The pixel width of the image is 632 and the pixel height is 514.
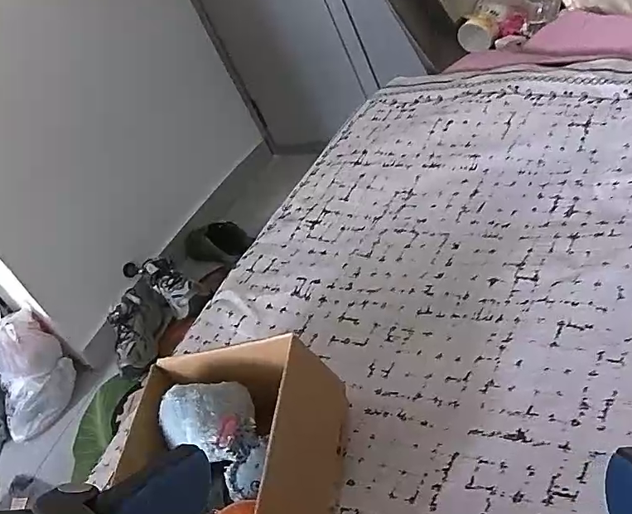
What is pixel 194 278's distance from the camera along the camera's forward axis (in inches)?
63.38

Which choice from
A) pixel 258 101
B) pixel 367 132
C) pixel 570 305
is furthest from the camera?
pixel 258 101

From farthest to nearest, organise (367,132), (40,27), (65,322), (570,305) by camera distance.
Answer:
(65,322), (40,27), (367,132), (570,305)

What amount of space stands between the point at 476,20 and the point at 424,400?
743mm

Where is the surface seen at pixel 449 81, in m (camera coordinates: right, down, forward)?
(0.185, -0.253, 0.849)

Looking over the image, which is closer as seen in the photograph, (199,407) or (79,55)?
(199,407)

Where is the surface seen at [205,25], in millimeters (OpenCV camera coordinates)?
(-347, -692, 1755)

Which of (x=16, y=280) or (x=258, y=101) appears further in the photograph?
(x=258, y=101)

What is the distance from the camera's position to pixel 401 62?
150.4cm

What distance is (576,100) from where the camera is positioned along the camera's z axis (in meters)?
0.678

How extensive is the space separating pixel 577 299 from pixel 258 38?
57.61 inches

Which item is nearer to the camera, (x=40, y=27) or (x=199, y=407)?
(x=199, y=407)

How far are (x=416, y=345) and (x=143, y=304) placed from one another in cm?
112.2

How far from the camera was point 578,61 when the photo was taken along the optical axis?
758 mm

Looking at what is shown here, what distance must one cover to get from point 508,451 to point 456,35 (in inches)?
31.05

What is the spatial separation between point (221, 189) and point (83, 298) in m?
0.544

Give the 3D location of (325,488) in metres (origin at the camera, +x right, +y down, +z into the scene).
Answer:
(0.004, 0.164, 0.420)

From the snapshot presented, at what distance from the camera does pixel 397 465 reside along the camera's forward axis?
1.452ft

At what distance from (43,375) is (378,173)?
1103mm

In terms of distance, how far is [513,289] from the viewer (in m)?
0.510

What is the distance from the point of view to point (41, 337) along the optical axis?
4.741 ft

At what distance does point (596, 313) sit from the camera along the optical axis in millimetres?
443

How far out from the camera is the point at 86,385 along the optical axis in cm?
151.0
